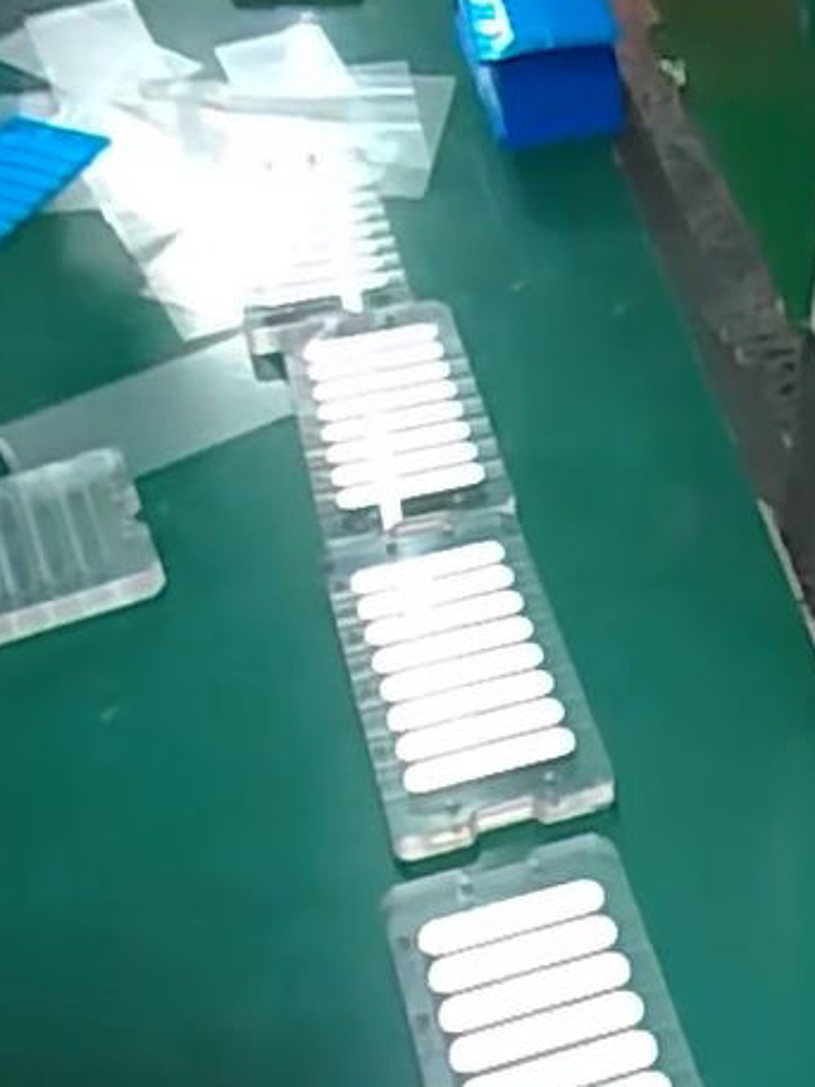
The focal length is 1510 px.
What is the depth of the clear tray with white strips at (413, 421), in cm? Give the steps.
Edges: (346, 315), (391, 533)
True size ≈ 8.2 cm
Size in the image = √((391 − 346)² + (533 − 315)²) = 223 px
Depth = focal length × true size ÷ size in the image = 1510 × 8.2 ÷ 223 = 55.5 cm
